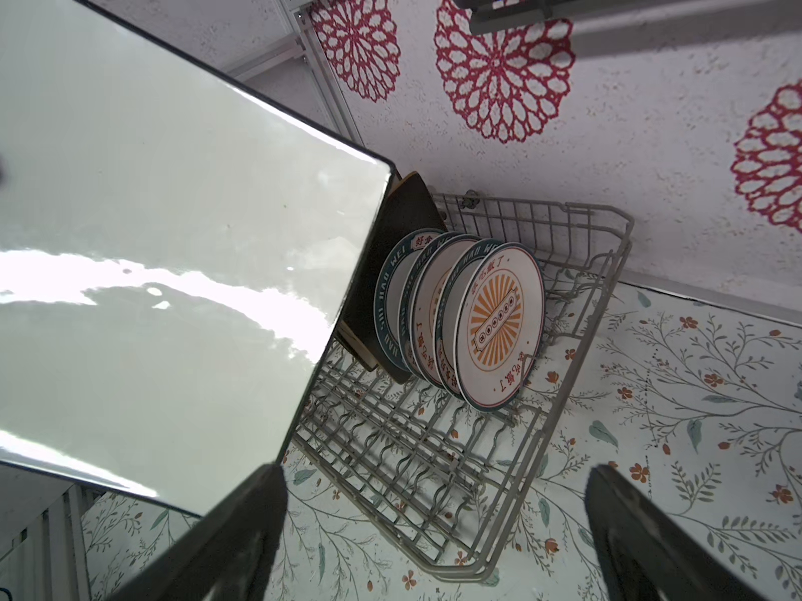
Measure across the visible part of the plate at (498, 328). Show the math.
Actual size ~ 17.6 cm
Opposite edges: (486, 410), (512, 243)
Size in pixels = sqrt((512 - 486)**2 + (410 - 243)**2) = 169 px
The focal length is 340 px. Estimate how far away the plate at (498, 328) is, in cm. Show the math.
Distance = focal length * actual size / size in pixels = 340 * 17.6 / 169 = 35.4 cm
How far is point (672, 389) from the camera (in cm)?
37.6
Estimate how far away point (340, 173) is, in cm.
19.0
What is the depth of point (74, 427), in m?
0.185
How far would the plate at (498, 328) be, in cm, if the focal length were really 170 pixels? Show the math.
Distance = focal length * actual size / size in pixels = 170 * 17.6 / 169 = 17.7 cm
